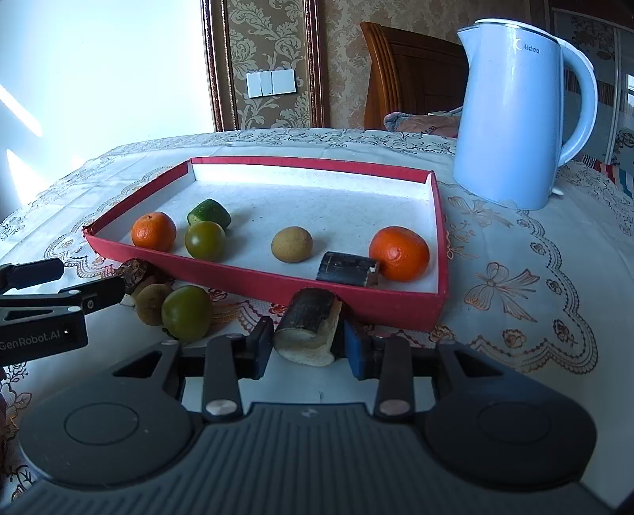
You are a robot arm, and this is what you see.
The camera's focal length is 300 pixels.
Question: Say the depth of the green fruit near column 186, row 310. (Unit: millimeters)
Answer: 161

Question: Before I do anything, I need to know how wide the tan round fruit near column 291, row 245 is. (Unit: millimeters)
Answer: 30

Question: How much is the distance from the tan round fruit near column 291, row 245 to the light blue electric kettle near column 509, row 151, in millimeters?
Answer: 278

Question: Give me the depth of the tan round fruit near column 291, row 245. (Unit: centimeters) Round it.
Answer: 21

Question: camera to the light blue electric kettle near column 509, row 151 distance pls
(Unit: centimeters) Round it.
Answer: 27

